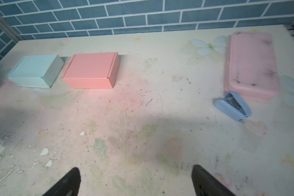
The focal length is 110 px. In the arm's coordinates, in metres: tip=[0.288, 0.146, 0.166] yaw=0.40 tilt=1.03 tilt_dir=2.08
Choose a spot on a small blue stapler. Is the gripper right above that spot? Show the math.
Small blue stapler: pixel (233, 106)
Spot straight below the gripper: (147, 178)
Gap right in the image ≈ 0.187 m
Gap up in the image ≈ 0.116 m
Image right, in the arm's axes = (cos(yaw), sin(yaw)) = (cos(0.40), sin(0.40)) = (0.921, 0.389)
Image up, in the arm's axes = (-sin(yaw), cos(yaw)) = (-0.389, 0.921)
Move = gap right × image right + gap up × image up = 0.187 × (0.921, 0.389) + 0.116 × (-0.389, 0.921) = (0.127, 0.180) m
Goal = tip + move = (0.288, 0.146) + (0.127, 0.180) = (0.415, 0.326) m
Length of the move = √(0.127² + 0.180²) = 0.220 m
Lined up (within 0.02 m)? 0.220 ≥ 0.02, so no
